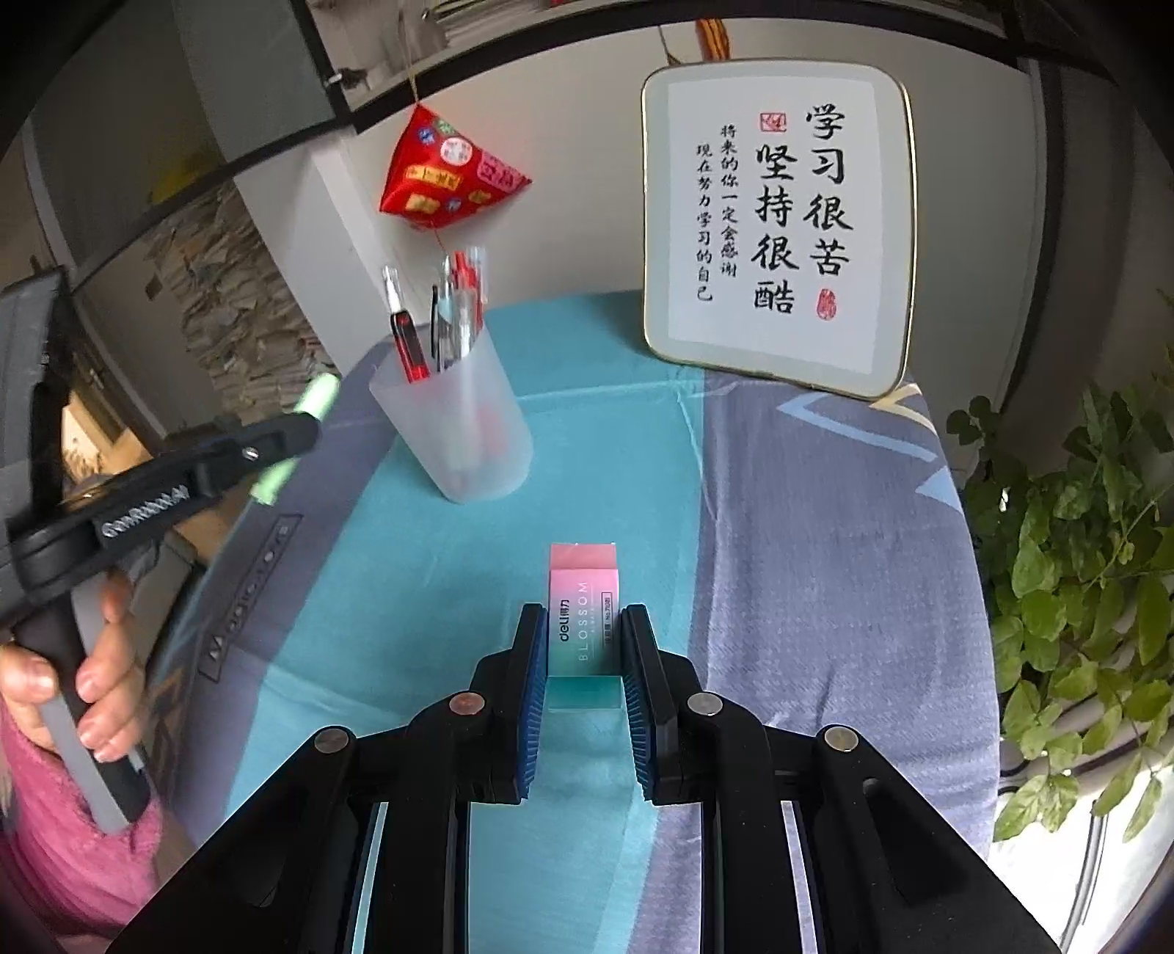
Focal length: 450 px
Operator: Can the camera see the framed calligraphy board right now? True or false?
Robot: True.
Operator: Locate a pink-to-teal eraser with one point.
Robot: (584,610)
Operator: Locate the cup and estimate the distance from the camera (millimeters).
Robot: (470,434), 245 millimetres
